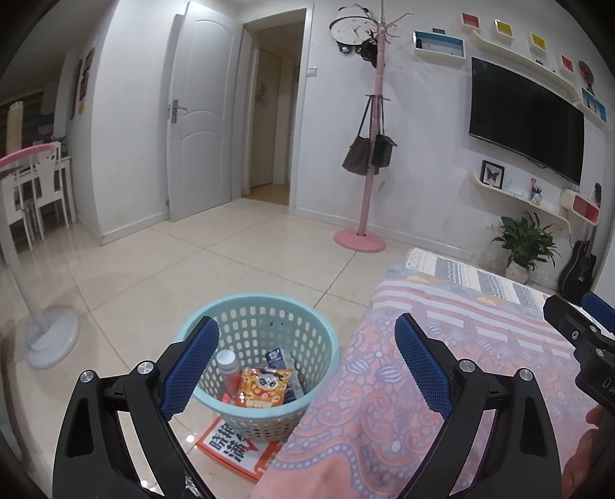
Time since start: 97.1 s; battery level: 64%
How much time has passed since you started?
97.1 s have passed since the start.
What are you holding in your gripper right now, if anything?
Nothing, the gripper is empty
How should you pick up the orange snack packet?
Gently by an edge, without crushing it
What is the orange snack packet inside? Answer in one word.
Basket
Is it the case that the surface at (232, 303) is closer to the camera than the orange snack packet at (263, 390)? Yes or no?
no
